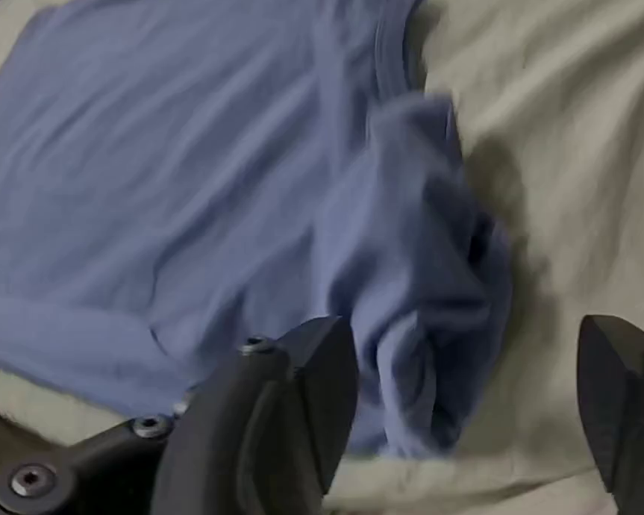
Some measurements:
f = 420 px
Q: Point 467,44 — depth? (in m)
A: about 0.215 meters
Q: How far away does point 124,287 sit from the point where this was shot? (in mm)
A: about 237 millimeters
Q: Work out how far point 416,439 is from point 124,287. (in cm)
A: about 17.5 centimeters
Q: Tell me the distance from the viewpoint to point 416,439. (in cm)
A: about 14.9 centimeters
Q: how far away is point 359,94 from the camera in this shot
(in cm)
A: about 21.8 centimeters
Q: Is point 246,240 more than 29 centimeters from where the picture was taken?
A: no
